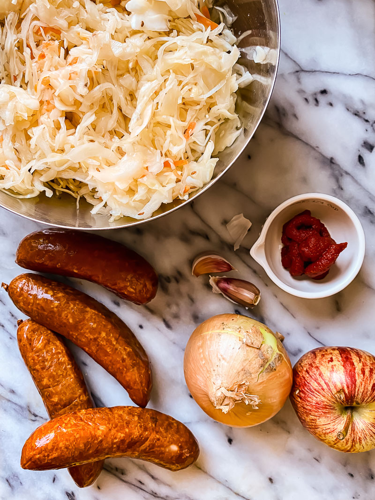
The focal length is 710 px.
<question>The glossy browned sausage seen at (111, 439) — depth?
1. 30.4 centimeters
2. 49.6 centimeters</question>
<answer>2.</answer>
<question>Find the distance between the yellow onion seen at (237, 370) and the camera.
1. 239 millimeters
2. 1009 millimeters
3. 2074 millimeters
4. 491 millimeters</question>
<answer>4.</answer>
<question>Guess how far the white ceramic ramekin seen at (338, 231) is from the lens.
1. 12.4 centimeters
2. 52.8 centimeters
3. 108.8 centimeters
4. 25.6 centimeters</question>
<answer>2.</answer>
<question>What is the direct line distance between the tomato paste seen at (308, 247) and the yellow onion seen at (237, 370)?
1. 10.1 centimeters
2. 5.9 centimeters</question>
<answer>1.</answer>
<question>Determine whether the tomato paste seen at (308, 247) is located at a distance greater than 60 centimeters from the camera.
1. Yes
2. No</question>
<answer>2.</answer>
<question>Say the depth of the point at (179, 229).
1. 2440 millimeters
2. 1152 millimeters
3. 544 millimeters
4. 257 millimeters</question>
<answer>3.</answer>
